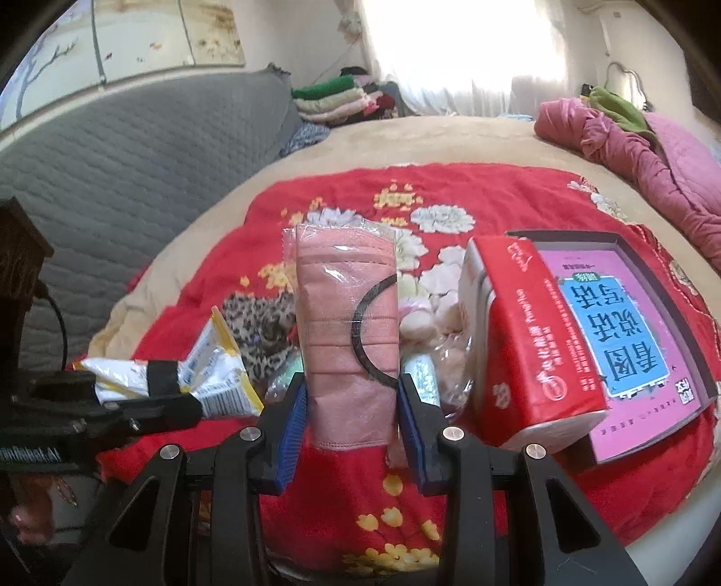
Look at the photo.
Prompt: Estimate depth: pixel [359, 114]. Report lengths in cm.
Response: 154.8 centimeters

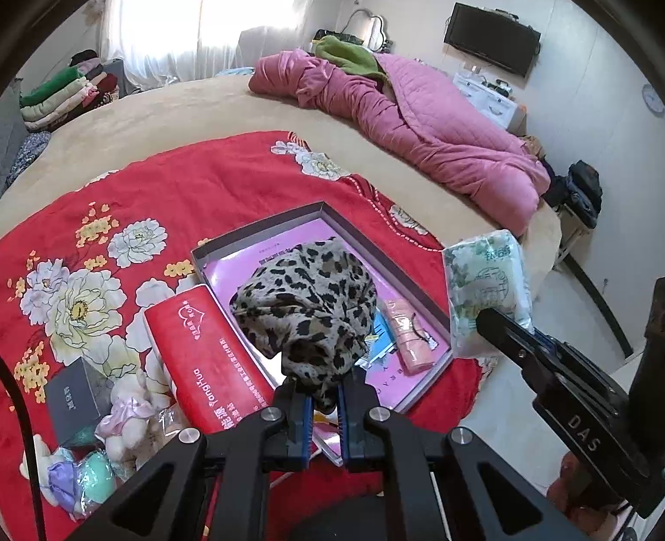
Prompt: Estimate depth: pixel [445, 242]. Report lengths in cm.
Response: 48.1 centimeters

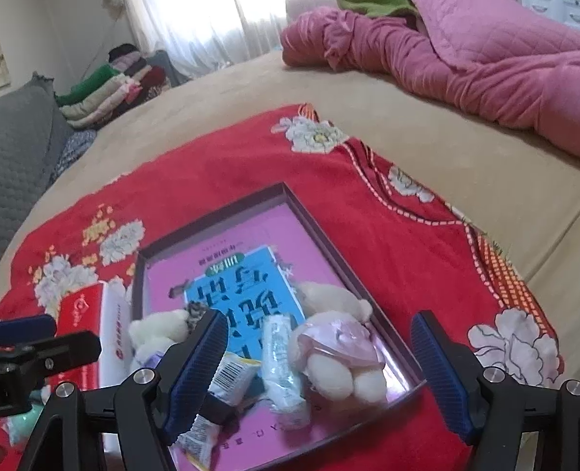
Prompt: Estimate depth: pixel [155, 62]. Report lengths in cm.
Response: 212.6 centimeters

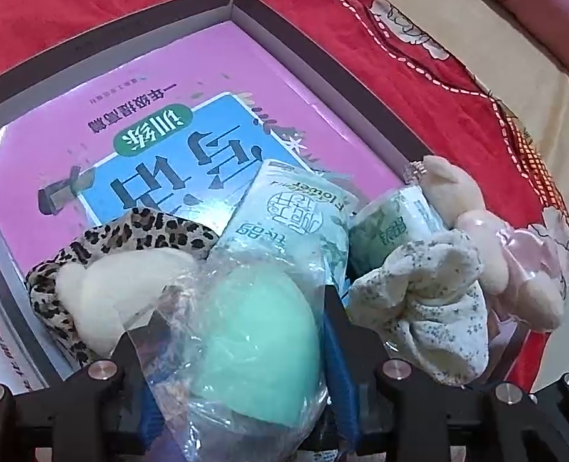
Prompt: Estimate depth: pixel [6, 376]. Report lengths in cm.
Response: 8.9 centimeters

